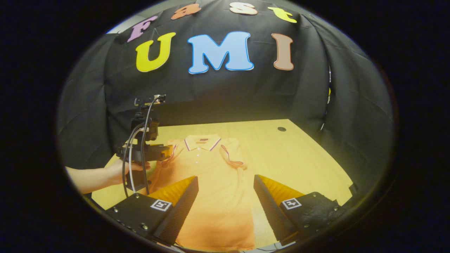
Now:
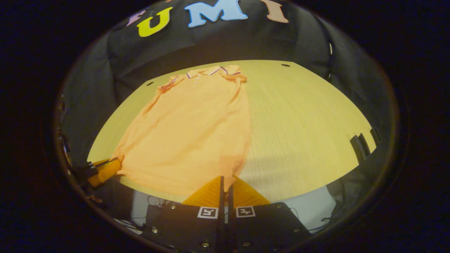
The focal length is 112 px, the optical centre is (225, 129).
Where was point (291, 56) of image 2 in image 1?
[288, 113]
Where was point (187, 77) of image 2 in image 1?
[186, 148]
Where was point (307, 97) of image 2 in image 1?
[299, 181]
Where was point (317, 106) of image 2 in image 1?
[305, 189]
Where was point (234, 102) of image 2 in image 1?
[237, 198]
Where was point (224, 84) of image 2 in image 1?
[226, 169]
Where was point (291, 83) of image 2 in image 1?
[287, 164]
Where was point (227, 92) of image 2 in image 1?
[230, 185]
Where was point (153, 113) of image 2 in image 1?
hidden
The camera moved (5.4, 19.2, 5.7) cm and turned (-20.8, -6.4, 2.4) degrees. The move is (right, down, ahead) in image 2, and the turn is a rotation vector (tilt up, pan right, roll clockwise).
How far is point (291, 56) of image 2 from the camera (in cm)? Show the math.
Same point in image 1: (288, 113)
Lens distortion: too large to triangulate
Depth by eye ≈ 51.2 cm
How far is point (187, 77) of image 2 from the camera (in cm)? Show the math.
Same point in image 1: (186, 148)
Lens distortion: too large to triangulate
Depth by eye ≈ 44.5 cm
